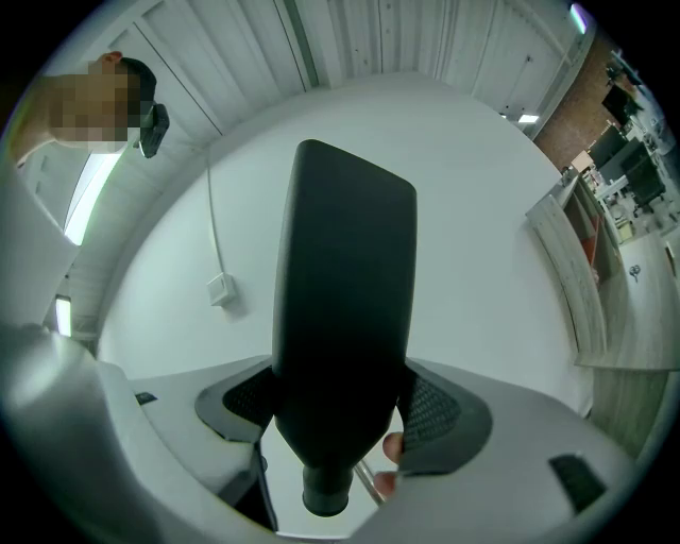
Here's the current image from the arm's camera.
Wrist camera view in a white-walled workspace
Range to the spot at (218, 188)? 62.9 centimeters
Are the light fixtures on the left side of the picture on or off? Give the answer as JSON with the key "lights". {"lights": "on"}
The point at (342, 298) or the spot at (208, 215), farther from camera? the spot at (208, 215)
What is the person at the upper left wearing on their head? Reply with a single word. Cap
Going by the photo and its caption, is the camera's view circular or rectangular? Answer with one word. Circular
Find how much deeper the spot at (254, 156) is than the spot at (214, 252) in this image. 10.5 centimeters
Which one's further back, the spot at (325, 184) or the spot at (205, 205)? the spot at (205, 205)
